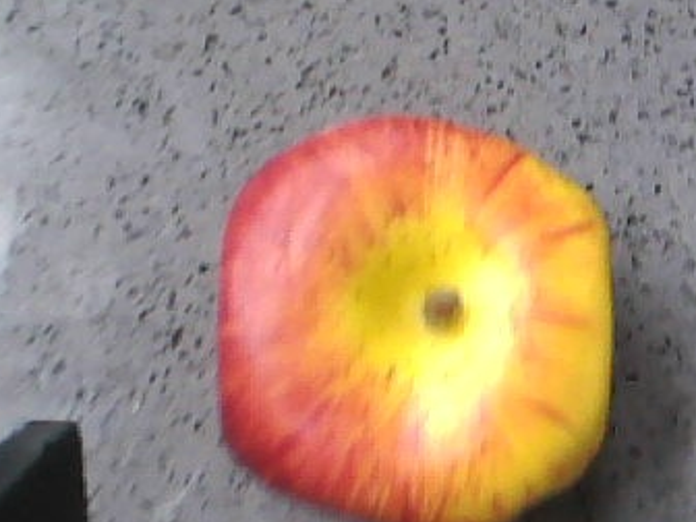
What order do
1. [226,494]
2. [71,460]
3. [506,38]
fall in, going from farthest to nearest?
[506,38] > [226,494] > [71,460]

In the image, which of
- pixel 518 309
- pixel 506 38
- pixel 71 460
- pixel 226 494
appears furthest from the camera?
pixel 506 38

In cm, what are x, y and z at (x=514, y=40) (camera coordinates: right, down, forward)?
(3.8, -5.0, 23.0)

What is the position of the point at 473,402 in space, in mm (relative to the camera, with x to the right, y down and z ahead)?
(18, 21, 151)

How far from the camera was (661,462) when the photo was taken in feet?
0.695

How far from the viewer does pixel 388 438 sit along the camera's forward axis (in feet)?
0.493

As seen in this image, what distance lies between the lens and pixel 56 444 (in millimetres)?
111

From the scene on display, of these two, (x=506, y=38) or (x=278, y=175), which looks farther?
(x=506, y=38)

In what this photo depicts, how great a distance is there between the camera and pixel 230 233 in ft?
0.528

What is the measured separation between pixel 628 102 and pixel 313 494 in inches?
4.88

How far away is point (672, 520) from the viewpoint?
209mm

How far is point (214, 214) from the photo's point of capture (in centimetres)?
22.1

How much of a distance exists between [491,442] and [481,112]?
3.85 inches

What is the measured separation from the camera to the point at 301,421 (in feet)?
0.496

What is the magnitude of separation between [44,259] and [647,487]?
133 millimetres

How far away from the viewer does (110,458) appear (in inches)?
8.27

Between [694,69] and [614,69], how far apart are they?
0.019 m

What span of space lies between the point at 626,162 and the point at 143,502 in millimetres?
125

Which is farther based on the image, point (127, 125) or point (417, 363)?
point (127, 125)

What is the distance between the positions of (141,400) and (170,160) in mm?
51

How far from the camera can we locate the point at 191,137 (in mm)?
224

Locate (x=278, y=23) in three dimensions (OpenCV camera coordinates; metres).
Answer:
(-0.015, -0.053, 0.230)

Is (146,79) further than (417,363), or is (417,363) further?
(146,79)
